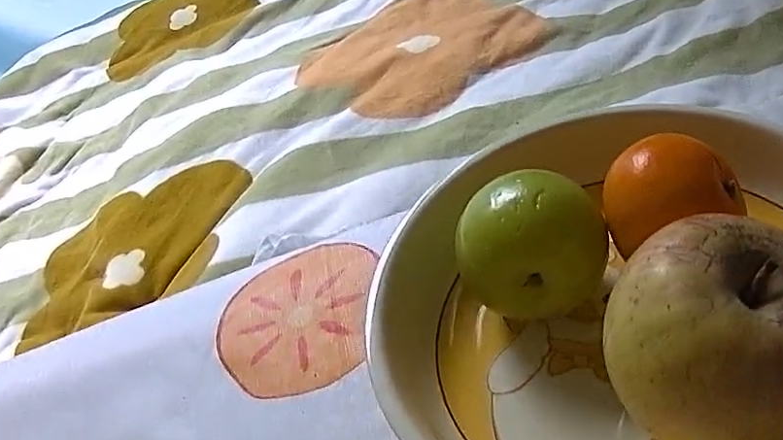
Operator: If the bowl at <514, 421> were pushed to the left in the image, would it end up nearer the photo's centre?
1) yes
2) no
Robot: 1
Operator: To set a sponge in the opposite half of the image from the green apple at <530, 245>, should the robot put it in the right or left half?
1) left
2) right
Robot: 1
